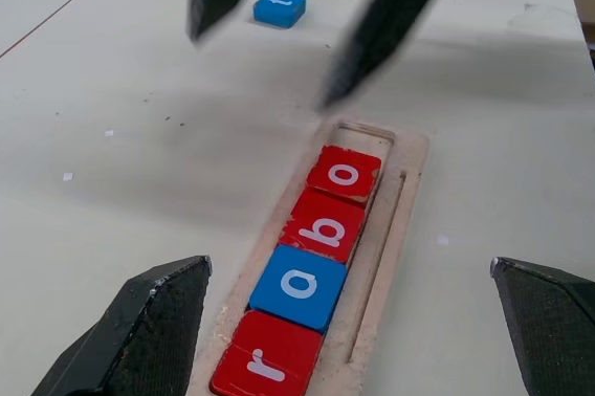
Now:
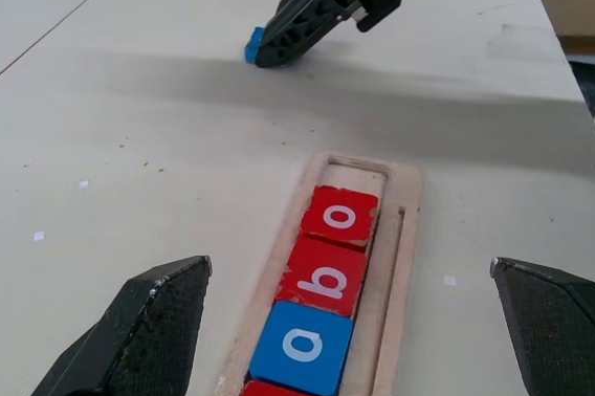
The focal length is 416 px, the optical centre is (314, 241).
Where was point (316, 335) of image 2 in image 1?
[312, 277]
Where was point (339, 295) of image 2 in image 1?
[337, 244]
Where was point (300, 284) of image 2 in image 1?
[301, 231]
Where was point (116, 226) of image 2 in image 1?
[137, 172]
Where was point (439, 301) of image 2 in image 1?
[430, 257]
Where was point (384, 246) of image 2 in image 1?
[384, 205]
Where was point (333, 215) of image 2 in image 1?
[338, 173]
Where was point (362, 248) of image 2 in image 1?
[362, 204]
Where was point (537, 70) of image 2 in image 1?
[554, 51]
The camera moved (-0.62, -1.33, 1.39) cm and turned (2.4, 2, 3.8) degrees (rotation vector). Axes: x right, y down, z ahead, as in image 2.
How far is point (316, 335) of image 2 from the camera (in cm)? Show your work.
In image 1: (312, 277)
Lens distortion: small
Corrected for the turn = (312, 277) rotated by (-2.4, -2, -3.8) degrees = (300, 295)
Parallax in y = 295 - 335 = -40 px
Pixels from centre = 295 - 241 = 54 px
Depth = (focal length * move down - pixels from centre * move ahead) / parallax = (416 * (-1.33) - 54 * 1.39) / (-40) = (-553.28 - 75.06) / (-40) = -628.34 / (-40) = 15.7 cm
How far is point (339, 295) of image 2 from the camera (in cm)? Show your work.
In image 1: (337, 244)
Lens distortion: small
Corrected for the turn = (337, 244) rotated by (-2.4, -2, -3.8) degrees = (323, 260)
Parallax in y = 260 - 295 = -35 px
Pixels from centre = 260 - 241 = 19 px
Depth = (focal length * move down - pixels from centre * move ahead) / parallax = (416 * (-1.33) - 19 * 1.39) / (-35) = (-553.28 - 26.41) / (-35) = -579.69 / (-35) = 16.6 cm
